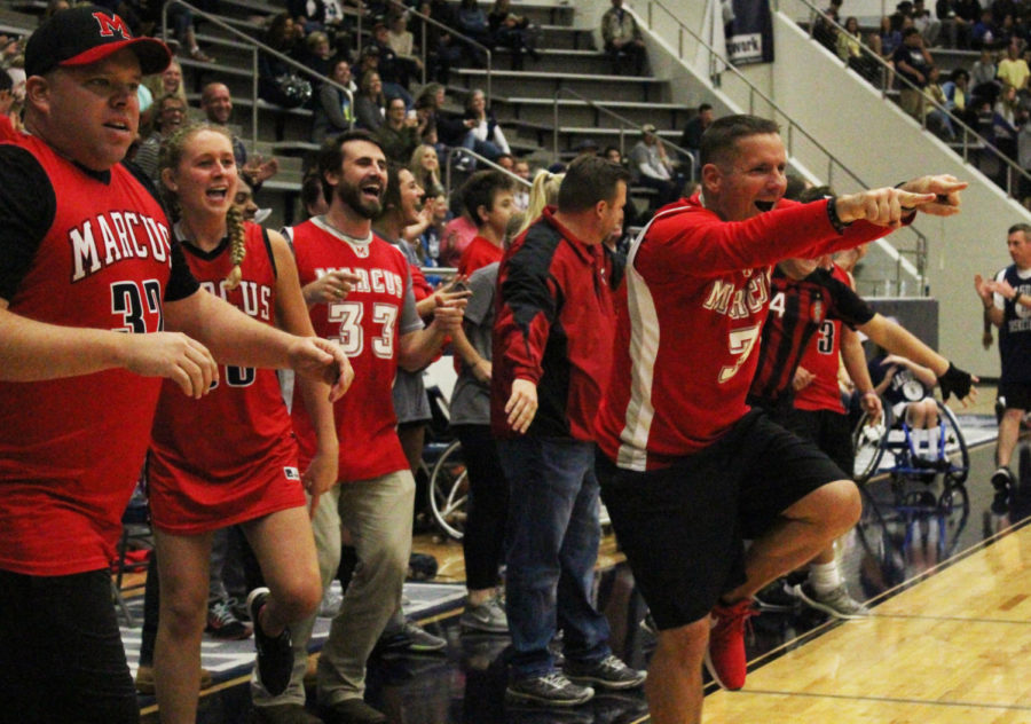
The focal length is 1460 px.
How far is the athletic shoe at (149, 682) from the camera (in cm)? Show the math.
Edge pixels: (134, 680), (212, 680)
Actual span across the view ≈ 28.2 cm
Span in pixels = 212 - 134 = 78 px
Distance = focal length * actual span / span in pixels = 1460 * 28.2 / 78 = 527.8 cm
